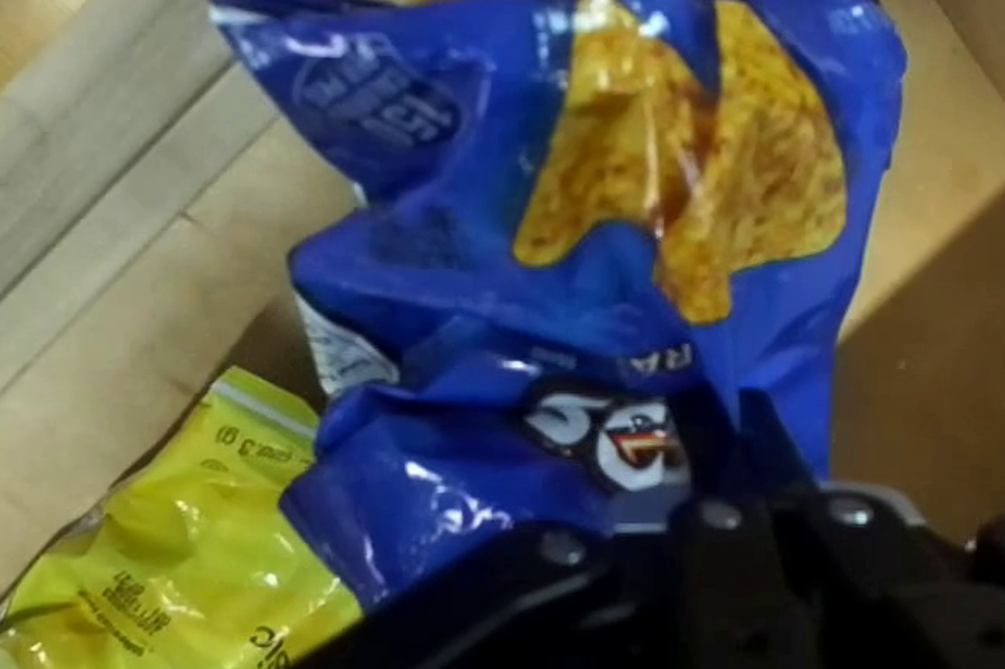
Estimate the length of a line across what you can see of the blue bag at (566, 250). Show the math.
Physical size: about 7.6 cm
Endpoints: (294, 290), (876, 205)
Apparent size = sqrt((876 - 294)^2 + (290 - 205)^2) = 588 px
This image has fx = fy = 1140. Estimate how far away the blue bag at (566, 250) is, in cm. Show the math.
Depth = focal length * physical size / apparent size = 1140 * 7.6 / 588 = 14.7 cm
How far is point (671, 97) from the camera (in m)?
0.129
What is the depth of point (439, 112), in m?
0.131
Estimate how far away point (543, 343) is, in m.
0.145
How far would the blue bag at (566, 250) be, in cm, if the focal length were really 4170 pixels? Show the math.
Depth = focal length * physical size / apparent size = 4170 * 7.6 / 588 = 53.9 cm
